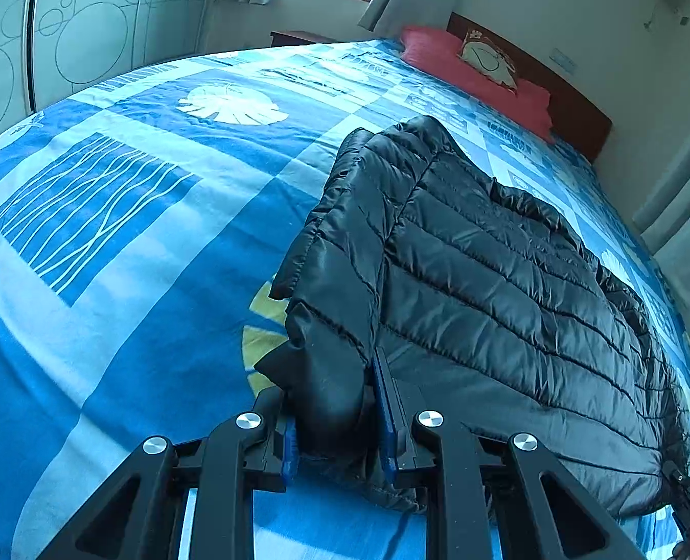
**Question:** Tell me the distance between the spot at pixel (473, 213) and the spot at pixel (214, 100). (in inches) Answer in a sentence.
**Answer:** The spot at pixel (214, 100) lies at a distance from the spot at pixel (473, 213) of about 12.2 inches.

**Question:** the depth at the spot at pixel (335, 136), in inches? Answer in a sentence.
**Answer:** The z-distance from the camera to the spot at pixel (335, 136) is 12.8 inches.

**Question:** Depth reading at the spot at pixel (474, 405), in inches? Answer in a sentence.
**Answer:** The z-distance from the camera to the spot at pixel (474, 405) is 5.1 inches.

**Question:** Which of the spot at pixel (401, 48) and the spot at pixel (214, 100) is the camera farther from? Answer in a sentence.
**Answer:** For the spot at pixel (401, 48) versus the spot at pixel (214, 100), the deeper object is the spot at pixel (401, 48).

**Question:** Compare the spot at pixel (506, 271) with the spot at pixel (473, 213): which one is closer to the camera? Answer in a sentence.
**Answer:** Between the spot at pixel (506, 271) and the spot at pixel (473, 213), the lens is nearest to the spot at pixel (506, 271).

